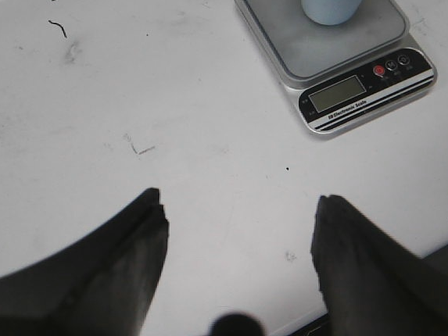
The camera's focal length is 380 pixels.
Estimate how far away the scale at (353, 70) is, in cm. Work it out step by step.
Real span ≈ 14.5 cm
Edge pixels: (275, 68), (394, 1)
Apparent span = √((394 − 275)² + (68 − 1)²) = 137 px
Depth = focal length × real span ÷ apparent span = 380 × 14.5 ÷ 137 = 40.2 cm
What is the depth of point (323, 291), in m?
0.113
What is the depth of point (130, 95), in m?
0.411
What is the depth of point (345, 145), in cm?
38.1
